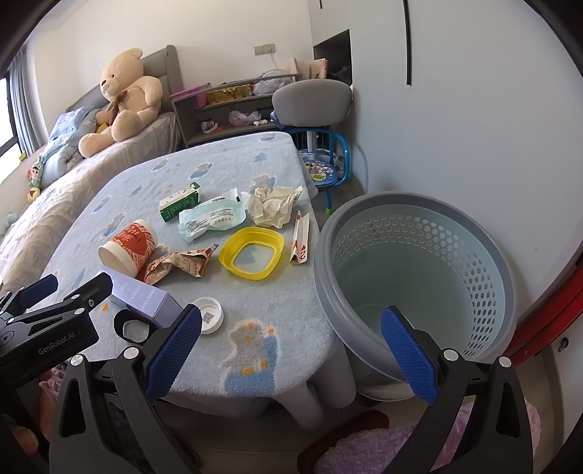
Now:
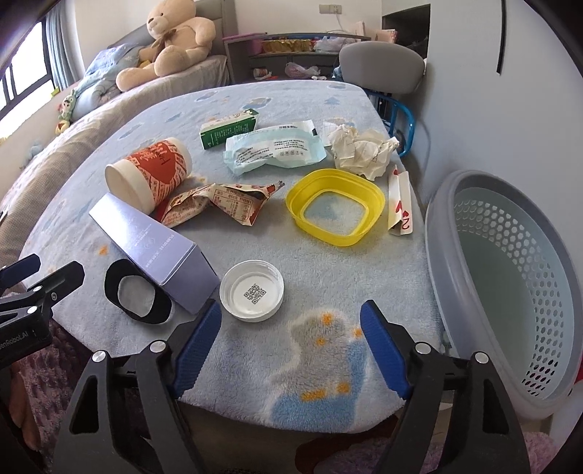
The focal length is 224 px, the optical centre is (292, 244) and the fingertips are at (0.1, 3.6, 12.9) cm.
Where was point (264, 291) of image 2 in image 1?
[212, 315]
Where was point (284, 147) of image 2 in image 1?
[217, 216]
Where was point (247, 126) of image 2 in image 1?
[193, 199]
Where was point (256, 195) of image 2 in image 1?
[201, 257]
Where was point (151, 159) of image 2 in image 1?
[130, 239]
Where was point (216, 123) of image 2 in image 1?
[170, 200]
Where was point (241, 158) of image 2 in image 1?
[190, 229]
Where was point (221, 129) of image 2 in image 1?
[174, 205]
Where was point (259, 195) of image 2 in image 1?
[202, 256]
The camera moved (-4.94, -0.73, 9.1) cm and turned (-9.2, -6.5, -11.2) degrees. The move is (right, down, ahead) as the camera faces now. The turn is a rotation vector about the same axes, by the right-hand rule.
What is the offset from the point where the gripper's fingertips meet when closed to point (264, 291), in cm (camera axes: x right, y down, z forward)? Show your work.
Match in image 1: (212, 315)
Lens distortion: too large to triangulate
Depth ≈ 14.2 cm
Right of the camera = (x - centre x) × depth / focal length = (264 - 292) × 14.2 / 224 = -1.8 cm
Down from the camera = (y - centre y) × depth / focal length = (291 - 244) × 14.2 / 224 = 3.0 cm
From the fingertips = (right, down, depth) - fingertips = (-1.8, 3.0, 14.2) - (0.1, 3.6, 12.9) = (-1.9, -0.6, 1.3) cm
Would closing now pinch that exact spot? maybe
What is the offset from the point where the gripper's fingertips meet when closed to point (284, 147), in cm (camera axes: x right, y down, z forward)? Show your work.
Match in image 1: (217, 216)
Lens distortion: too large to triangulate
Depth ≈ 20.5 cm
Right of the camera ≈ -0.8 cm
Down from the camera ≈ -9.5 cm
From the fingertips = (right, down, depth) - fingertips = (-0.8, -9.5, 20.5) - (0.1, 3.6, 12.9) = (-0.9, -13.1, 7.6) cm
Would closing now pinch that exact spot? no
